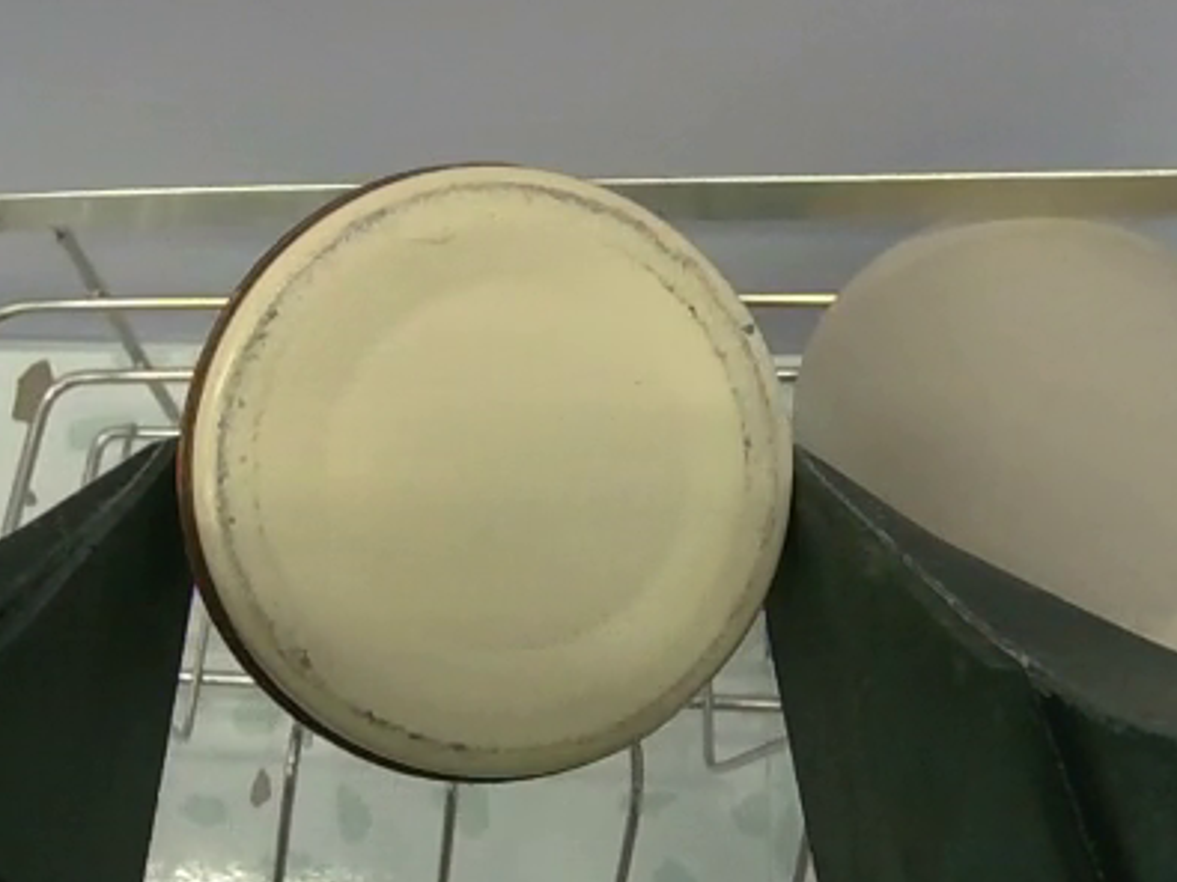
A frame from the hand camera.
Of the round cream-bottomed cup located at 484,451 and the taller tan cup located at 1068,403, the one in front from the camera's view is the round cream-bottomed cup.
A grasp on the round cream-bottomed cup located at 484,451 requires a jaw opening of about six centimetres.
